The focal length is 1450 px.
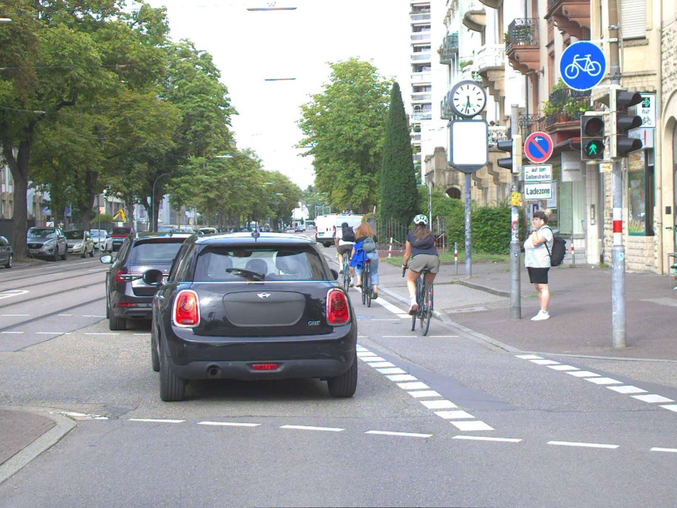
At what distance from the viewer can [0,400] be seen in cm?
1249

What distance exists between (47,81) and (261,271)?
1861 inches

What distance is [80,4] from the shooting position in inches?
2494

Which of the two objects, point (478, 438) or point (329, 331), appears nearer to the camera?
point (478, 438)

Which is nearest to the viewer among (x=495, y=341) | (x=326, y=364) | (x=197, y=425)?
(x=197, y=425)

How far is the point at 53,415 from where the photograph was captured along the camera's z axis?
11.5m

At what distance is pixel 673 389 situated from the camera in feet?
43.3

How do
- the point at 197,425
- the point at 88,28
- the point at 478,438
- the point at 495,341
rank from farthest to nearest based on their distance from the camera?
the point at 88,28
the point at 495,341
the point at 197,425
the point at 478,438

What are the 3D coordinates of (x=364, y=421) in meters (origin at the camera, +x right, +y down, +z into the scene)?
(0.21, 1.31, 11.45)

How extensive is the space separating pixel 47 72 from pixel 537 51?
1902 centimetres

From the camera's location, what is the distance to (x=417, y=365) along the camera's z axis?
15.5 meters

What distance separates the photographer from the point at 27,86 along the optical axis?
60.0m

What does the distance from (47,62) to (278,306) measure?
46.3 meters

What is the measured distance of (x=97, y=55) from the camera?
60170mm

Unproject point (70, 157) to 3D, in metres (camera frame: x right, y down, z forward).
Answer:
(-13.81, -4.92, 74.89)

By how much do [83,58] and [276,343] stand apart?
4926cm

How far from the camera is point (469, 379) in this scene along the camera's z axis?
14.1m

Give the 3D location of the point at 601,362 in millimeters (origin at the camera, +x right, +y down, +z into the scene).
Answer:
(2920, 1191, 16071)

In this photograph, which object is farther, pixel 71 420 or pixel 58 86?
pixel 58 86

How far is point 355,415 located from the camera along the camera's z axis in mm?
11674

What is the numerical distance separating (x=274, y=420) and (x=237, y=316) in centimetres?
94

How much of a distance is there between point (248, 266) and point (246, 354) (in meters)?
0.72

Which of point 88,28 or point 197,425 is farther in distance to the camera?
point 88,28
